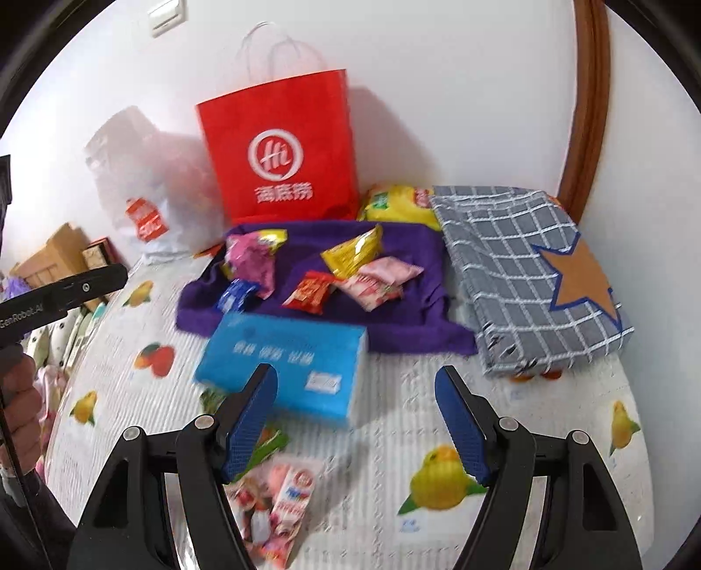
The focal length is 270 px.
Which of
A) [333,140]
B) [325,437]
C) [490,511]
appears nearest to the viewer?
[490,511]

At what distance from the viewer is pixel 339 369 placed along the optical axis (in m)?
0.21

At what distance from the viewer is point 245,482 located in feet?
0.57

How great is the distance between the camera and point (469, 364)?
0.872 feet

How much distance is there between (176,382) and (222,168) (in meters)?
0.32

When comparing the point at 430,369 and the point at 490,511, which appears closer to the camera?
the point at 490,511

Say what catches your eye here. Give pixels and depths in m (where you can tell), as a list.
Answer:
- folded grey checked fabric (517,272): 0.321 m
- yellow bag (399,204): 0.422 m
- purple cloth (408,325)
- blue rectangular box (289,373): 0.211 m

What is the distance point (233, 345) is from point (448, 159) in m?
0.47

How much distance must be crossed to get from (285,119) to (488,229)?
34.3cm

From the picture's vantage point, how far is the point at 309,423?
9.27 inches

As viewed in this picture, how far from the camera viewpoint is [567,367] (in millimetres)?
229

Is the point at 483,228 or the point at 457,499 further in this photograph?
the point at 483,228

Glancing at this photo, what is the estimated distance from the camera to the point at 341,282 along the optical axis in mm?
335

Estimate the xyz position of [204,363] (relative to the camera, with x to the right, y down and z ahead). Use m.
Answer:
(-0.143, 0.061, 0.223)

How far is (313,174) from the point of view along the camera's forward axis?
1.194ft

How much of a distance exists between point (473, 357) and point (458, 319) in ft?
0.18

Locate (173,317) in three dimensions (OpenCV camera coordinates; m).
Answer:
(-0.277, 0.029, 0.343)

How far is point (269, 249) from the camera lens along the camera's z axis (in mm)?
354
